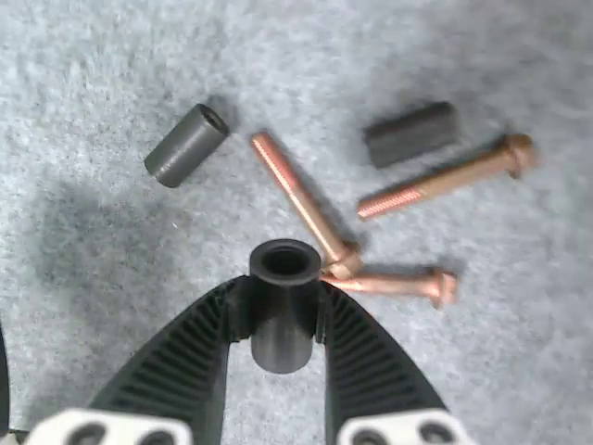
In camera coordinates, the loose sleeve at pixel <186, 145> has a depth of 16.8 centimeters.
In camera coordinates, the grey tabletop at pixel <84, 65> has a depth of 17.3 centimeters.
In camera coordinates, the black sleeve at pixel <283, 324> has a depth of 11.7 centimeters.
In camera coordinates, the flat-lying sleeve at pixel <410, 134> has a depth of 16.4 centimeters.
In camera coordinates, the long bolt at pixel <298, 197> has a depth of 18.3 centimeters.
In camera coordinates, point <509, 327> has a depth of 21.6 centimeters.
